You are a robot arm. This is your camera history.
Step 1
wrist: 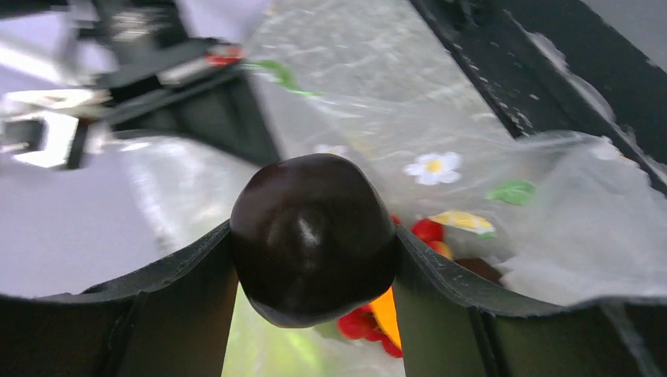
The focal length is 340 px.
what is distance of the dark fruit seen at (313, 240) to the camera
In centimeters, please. ~10.8 centimetres
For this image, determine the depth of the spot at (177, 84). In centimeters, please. ~21.5 centimetres
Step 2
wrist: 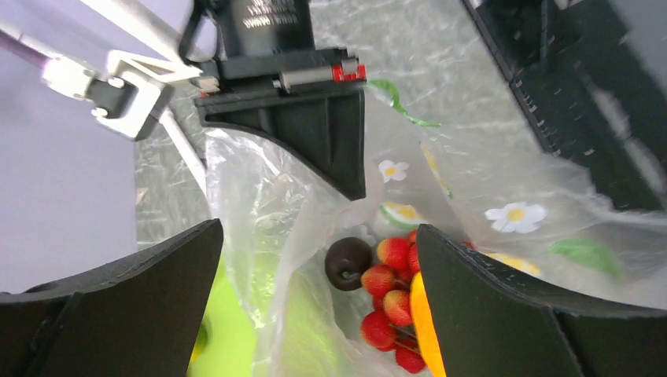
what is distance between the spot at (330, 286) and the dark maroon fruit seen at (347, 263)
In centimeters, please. ~7.8 centimetres
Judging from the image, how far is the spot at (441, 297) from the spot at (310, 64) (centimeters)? ~14.0 centimetres
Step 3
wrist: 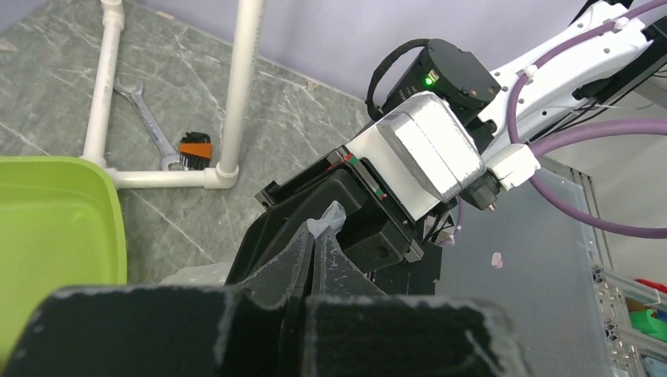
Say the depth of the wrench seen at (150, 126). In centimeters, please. ~56.0 centimetres
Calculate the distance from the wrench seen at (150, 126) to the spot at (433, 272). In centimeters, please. ~54.3 centimetres
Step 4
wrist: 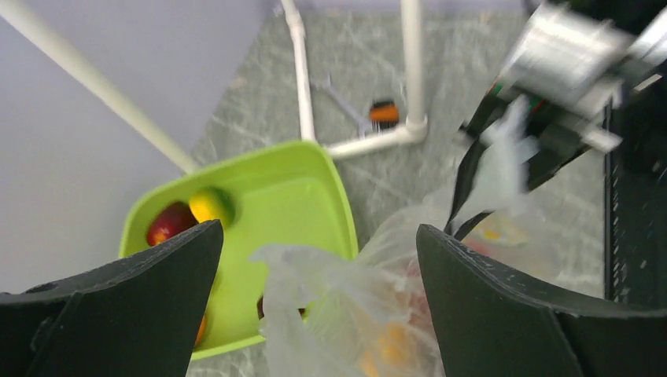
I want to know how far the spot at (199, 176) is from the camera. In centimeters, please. ~55.8 centimetres
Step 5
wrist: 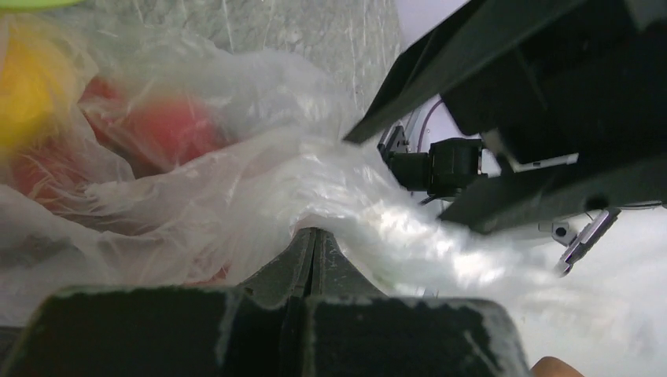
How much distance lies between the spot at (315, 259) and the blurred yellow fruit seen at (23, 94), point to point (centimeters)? ~14.6 centimetres
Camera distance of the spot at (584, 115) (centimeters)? ~14.5 centimetres
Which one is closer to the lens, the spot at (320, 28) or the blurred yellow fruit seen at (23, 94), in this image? the blurred yellow fruit seen at (23, 94)
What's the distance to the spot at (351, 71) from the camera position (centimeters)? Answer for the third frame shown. ~76.2 centimetres
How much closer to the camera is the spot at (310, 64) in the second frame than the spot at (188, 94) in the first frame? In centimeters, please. 3.1 centimetres
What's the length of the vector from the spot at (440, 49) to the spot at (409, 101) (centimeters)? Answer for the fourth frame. ~23.8 centimetres
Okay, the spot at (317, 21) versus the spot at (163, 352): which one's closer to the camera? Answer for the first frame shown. the spot at (163, 352)
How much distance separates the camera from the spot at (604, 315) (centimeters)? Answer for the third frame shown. ~69.0 centimetres
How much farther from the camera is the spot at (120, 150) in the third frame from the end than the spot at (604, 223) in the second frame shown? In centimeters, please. 17.5 centimetres
